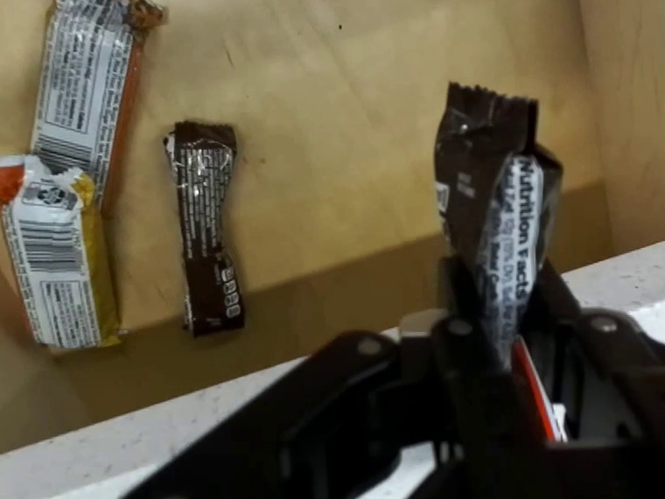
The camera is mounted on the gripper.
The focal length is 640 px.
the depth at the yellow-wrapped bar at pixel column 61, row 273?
Roughly 32.4 centimeters.
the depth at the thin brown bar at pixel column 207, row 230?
Roughly 33.3 centimeters.
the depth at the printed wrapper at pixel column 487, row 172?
Roughly 13.4 centimeters.
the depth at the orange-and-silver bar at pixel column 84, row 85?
Roughly 30.2 centimeters.
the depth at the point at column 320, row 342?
Roughly 39.9 centimeters.
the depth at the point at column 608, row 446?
Roughly 9.3 centimeters.
